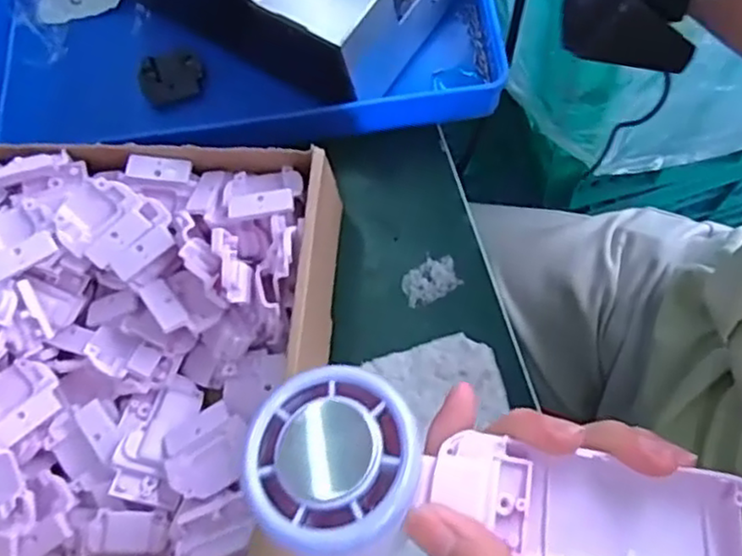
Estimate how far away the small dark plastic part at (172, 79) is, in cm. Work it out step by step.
Opposite edges: (137, 78), (206, 78)
True span: about 4.2 cm
Apparent span = 206 - 137 = 69 px
Focal length: about 670 px
Distance = focal length * true span / apparent span = 670 * 4.2 / 69 = 40.8 cm
